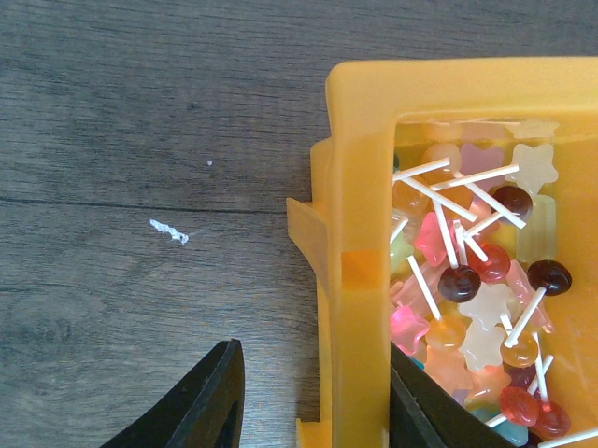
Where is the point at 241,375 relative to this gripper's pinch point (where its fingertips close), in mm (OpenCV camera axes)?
(-17, 4, 0)

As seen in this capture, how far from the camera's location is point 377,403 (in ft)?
0.241

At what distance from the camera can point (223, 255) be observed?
0.453ft

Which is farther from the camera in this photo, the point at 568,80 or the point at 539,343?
the point at 539,343

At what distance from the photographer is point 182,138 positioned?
130 mm

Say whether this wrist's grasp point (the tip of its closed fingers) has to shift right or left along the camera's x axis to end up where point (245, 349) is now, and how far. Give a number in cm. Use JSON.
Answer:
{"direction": "left", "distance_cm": 2.3}

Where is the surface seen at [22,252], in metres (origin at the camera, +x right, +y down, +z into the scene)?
(-0.099, 0.009, 0.128)

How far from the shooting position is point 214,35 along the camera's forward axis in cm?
12.7

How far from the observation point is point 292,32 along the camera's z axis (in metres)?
0.130

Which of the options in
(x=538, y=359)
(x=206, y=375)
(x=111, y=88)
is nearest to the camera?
(x=206, y=375)

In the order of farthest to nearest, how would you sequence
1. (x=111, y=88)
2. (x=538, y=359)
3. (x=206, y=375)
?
(x=538, y=359), (x=111, y=88), (x=206, y=375)

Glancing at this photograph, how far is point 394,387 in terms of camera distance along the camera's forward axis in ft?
0.223

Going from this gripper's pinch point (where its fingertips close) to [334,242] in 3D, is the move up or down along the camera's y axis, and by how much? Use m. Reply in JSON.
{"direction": "up", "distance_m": 0.032}

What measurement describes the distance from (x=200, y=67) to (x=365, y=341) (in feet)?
0.353

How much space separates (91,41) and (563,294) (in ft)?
0.655

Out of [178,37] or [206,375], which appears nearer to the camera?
[206,375]

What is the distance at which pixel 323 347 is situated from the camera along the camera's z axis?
0.470ft

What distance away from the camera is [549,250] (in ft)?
0.487

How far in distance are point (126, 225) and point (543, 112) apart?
128 mm

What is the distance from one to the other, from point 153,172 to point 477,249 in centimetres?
12.4

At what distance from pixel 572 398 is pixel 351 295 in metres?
0.135

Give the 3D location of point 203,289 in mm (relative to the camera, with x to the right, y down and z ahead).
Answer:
(-38, 24, 139)

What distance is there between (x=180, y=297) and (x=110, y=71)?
0.273 feet

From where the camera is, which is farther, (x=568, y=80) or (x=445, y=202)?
(x=445, y=202)

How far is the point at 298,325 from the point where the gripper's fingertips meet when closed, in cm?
5.1

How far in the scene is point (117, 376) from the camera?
139mm

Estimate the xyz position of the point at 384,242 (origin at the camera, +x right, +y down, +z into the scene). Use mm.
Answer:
(16, 3, 71)
